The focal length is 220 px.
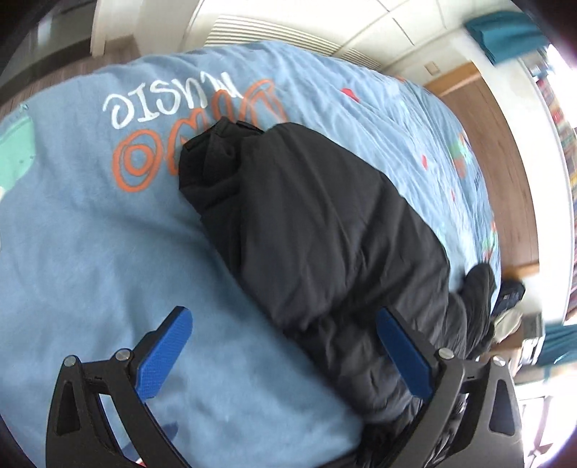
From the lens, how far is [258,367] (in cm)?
14.4

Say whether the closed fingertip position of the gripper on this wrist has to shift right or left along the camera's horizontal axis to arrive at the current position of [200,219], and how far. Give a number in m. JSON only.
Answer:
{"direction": "left", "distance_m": 0.055}

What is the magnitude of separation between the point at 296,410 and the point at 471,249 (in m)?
0.93

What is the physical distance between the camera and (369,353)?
15.8 cm

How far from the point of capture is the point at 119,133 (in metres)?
0.12

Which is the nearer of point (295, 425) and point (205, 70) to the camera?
point (295, 425)

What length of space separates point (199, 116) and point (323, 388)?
266 millimetres

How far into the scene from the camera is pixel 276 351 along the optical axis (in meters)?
0.15

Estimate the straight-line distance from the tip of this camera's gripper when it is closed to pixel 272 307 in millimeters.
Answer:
10

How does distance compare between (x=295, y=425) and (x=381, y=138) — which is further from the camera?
(x=381, y=138)

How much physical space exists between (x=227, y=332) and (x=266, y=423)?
0.285ft

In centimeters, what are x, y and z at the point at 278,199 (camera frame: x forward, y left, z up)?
(12.7, 0.4, 2.5)

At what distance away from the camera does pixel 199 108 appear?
163 mm

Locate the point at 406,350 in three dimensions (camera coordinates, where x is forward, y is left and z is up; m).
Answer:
(0.075, -0.051, -0.045)

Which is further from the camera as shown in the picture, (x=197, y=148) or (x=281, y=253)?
(x=197, y=148)

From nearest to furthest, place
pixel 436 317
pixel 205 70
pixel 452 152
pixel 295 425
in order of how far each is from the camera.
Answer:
pixel 295 425 → pixel 205 70 → pixel 436 317 → pixel 452 152

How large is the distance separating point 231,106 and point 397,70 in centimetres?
163.7

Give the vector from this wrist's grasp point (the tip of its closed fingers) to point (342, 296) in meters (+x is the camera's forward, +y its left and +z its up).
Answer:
(0.025, -0.042, -0.004)

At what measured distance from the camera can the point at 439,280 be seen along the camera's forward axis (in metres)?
0.20

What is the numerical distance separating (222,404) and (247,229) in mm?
126

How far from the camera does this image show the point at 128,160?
4.89 inches

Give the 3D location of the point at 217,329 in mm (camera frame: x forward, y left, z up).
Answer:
(137, 45, -58)

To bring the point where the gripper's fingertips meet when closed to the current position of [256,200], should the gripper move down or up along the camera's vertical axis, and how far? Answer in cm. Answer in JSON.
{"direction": "up", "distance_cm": 5.9}

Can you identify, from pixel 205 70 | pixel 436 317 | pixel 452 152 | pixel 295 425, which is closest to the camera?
pixel 295 425

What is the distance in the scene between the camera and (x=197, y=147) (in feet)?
0.50

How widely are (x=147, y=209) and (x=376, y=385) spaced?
0.23 meters

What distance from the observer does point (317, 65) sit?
0.29m
